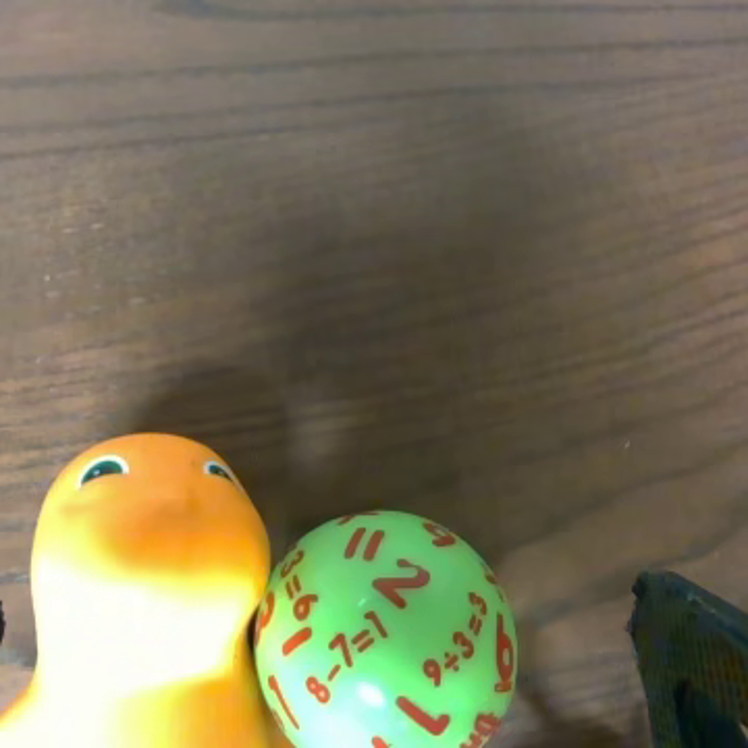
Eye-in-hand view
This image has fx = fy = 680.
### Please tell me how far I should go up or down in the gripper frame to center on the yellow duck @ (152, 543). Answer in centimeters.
The TCP, moving up or down in gripper coordinates to center on the yellow duck @ (152, 543), needs to go 2.8 cm down.

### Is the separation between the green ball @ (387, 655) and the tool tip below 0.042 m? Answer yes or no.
No

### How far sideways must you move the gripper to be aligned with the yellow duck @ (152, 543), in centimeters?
I need to move sideways to line up with the yellow duck @ (152, 543), and the move is 3.6 cm to the left.

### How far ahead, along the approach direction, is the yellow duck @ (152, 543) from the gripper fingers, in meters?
In the gripper's forward direction, the gap from the tips to the yellow duck @ (152, 543) measures 0.051 m.

